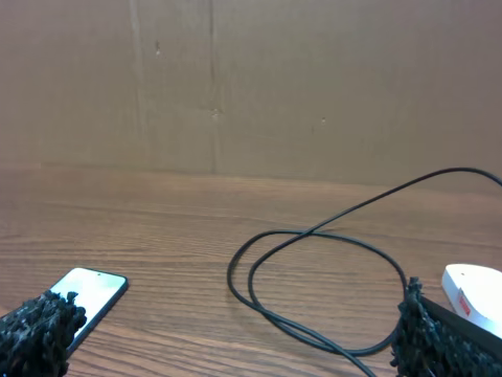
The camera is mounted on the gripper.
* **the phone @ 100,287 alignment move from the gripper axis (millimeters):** 148 to the left, 175 down
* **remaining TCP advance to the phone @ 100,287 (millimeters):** 210
